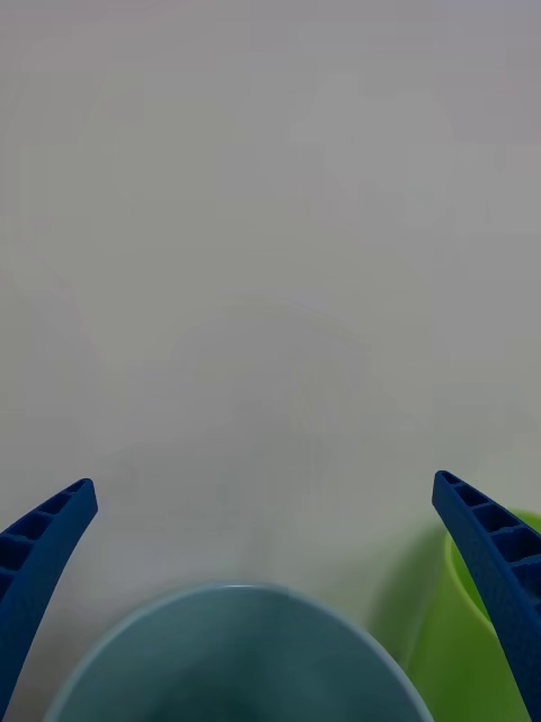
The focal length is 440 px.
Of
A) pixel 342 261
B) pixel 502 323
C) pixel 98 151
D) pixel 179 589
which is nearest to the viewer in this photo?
pixel 98 151

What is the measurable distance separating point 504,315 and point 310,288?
0.150 metres

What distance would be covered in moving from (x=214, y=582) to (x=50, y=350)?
0.156m

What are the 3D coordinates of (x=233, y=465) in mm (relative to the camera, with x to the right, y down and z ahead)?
(-19, 54, 237)

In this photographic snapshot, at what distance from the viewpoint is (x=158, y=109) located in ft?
0.543

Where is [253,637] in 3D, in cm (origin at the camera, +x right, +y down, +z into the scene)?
(-0.9, 15.8, 25.2)

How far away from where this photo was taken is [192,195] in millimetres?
178

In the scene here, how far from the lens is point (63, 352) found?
17.8cm

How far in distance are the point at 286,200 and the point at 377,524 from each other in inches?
9.02

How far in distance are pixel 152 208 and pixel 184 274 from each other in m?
0.029

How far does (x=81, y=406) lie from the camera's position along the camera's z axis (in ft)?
0.621

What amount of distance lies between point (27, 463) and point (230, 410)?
0.304 feet

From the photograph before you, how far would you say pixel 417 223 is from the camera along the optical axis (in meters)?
0.229

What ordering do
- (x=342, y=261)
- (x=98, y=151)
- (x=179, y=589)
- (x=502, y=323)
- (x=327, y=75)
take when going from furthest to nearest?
(x=502, y=323)
(x=179, y=589)
(x=342, y=261)
(x=327, y=75)
(x=98, y=151)

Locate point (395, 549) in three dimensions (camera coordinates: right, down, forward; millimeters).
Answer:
(95, 140, 330)

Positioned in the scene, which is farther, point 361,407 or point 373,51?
point 361,407

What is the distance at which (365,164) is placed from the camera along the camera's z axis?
8.10 inches

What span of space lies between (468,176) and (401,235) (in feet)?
0.163

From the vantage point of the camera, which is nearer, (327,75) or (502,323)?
(327,75)

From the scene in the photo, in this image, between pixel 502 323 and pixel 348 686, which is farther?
pixel 502 323

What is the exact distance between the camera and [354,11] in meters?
0.183

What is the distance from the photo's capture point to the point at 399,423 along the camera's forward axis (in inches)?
11.07

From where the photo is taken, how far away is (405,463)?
299 mm
